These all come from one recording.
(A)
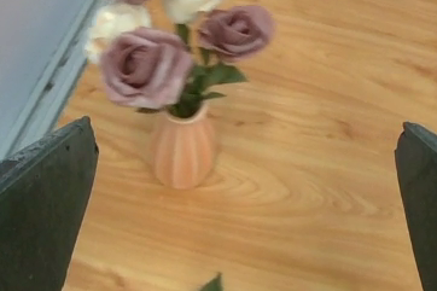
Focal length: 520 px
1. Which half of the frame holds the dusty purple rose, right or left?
left
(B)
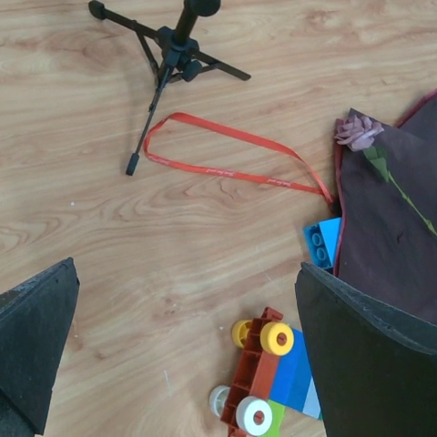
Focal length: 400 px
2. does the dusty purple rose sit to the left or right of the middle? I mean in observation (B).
right
